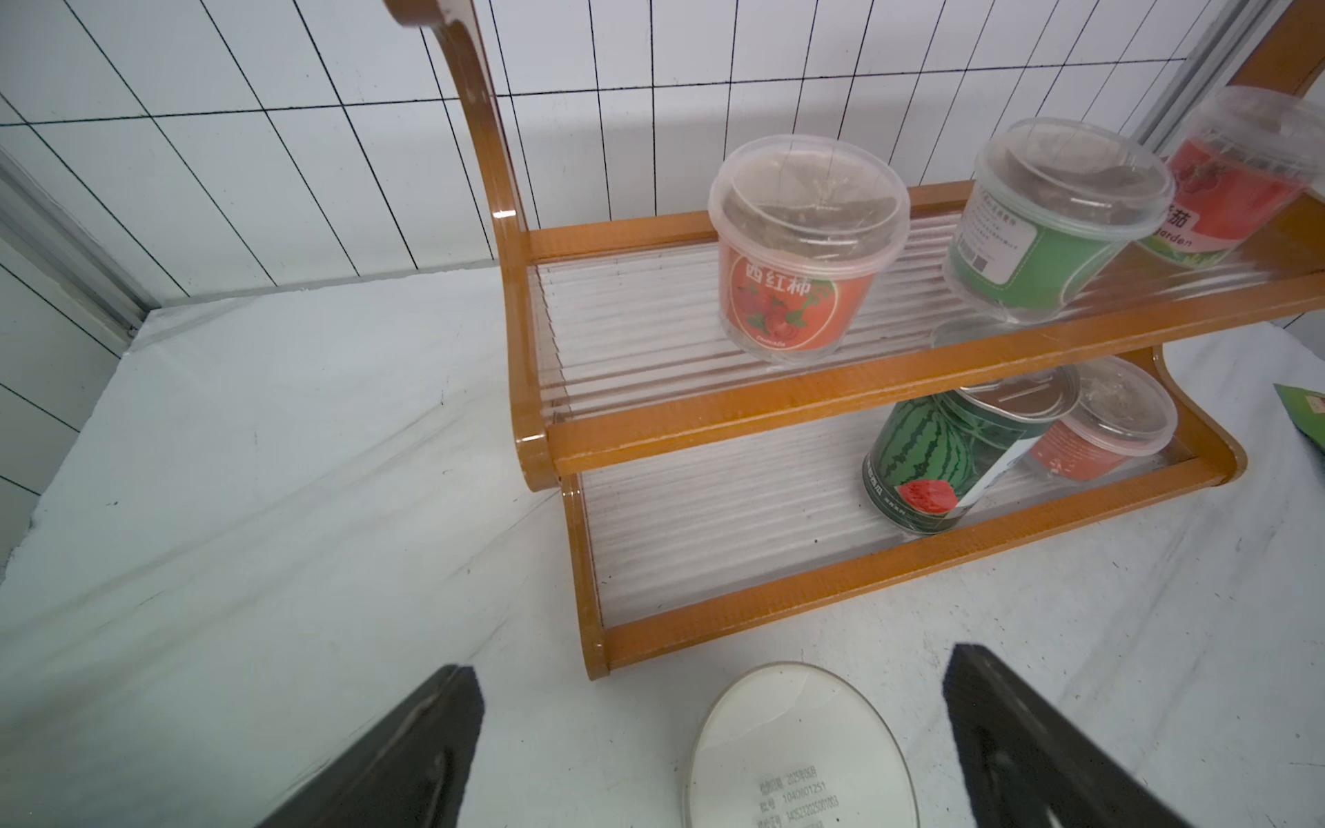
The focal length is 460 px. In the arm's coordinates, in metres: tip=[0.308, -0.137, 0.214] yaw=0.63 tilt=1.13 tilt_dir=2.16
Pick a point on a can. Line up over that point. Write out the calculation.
Can: at (954, 438)
Spot straight below the gripper: (657, 755)
Offset right in the picture: about 0.150 m
Offset up in the picture: about 0.123 m
Picture right, in the arm's axes = (cos(yaw), sin(yaw)) = (cos(0.63), sin(0.63)) = (0.808, 0.589)
Picture up, in the arm's axes = (-sin(yaw), cos(yaw)) = (-0.589, 0.808)
Move = offset right * picture right + offset up * picture up = 0.150 * (0.808, 0.589) + 0.123 * (-0.589, 0.808) = (0.049, 0.188) m
Target = tip + move = (0.308, -0.137) + (0.049, 0.188) = (0.357, 0.051) m
Distance to move = sqrt(0.049^2 + 0.188^2) = 0.194 m
Lined up before moving (within 0.02 m)? 0.194 >= 0.02, so no
